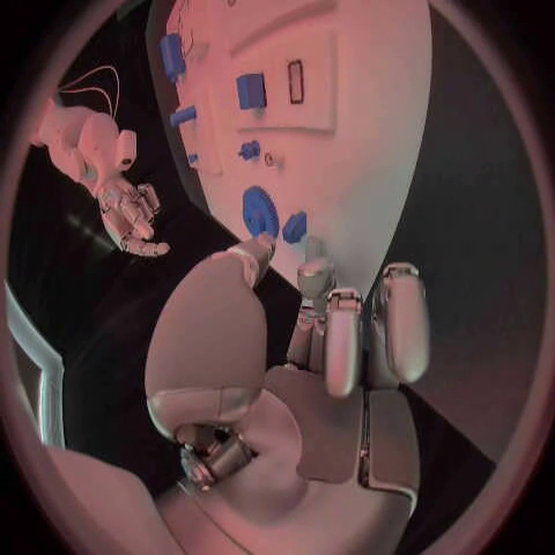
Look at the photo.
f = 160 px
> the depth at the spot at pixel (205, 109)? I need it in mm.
152 mm.
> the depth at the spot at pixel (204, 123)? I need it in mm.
169 mm.
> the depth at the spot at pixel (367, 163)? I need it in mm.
80 mm.
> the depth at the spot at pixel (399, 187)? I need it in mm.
72 mm.
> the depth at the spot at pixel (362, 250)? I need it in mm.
115 mm.
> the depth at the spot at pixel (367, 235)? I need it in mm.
106 mm.
